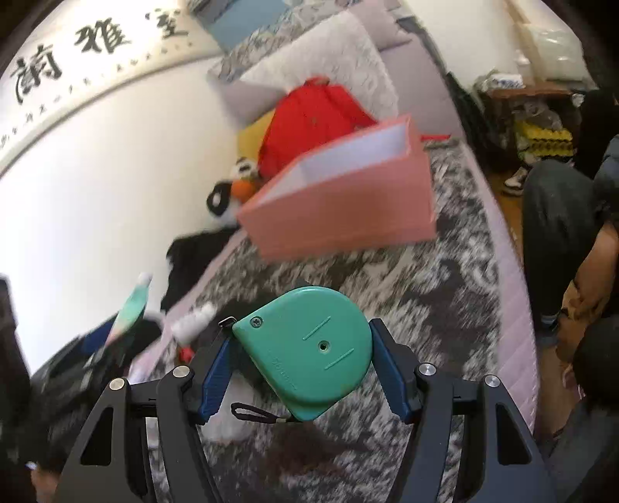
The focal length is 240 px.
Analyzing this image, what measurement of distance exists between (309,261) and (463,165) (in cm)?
45.4

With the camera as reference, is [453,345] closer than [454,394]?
No

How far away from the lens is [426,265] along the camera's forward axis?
297mm

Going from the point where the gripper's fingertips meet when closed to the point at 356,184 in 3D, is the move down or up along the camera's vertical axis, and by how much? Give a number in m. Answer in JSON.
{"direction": "up", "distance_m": 0.146}

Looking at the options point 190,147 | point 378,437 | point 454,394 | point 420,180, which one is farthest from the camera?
point 190,147

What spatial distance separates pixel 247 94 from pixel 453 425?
1.24 m

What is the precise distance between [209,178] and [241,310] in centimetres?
80.5

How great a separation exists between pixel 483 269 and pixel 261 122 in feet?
3.35

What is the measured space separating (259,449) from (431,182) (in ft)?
1.84

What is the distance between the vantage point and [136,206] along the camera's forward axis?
68.1 cm

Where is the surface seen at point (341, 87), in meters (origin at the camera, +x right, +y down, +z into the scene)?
(0.136, -0.642, 0.690)

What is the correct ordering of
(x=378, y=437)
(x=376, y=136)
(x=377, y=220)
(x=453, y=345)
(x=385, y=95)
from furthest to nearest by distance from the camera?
1. (x=385, y=95)
2. (x=376, y=136)
3. (x=377, y=220)
4. (x=453, y=345)
5. (x=378, y=437)

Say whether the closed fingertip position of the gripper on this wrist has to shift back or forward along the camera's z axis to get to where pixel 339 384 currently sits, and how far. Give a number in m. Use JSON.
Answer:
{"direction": "back", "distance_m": 0.039}

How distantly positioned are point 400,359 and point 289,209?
344mm

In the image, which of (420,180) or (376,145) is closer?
(420,180)

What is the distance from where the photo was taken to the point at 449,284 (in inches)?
10.05

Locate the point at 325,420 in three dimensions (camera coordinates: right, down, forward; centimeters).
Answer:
(2.2, 16.7, 21.2)

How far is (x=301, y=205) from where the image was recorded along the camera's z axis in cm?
37.6

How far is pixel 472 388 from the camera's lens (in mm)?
62

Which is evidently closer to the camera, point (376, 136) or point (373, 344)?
point (373, 344)

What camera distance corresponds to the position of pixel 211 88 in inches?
35.99

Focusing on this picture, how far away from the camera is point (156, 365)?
18.06 inches

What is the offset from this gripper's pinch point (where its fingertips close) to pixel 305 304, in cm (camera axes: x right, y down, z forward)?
(-0.1, -1.9, -2.9)

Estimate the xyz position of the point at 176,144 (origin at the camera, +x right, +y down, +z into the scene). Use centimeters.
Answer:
(-53.1, -49.5, 79.9)

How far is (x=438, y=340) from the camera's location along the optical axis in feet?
0.70

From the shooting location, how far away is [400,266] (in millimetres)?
324

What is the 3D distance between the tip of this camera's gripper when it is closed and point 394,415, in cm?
14.7
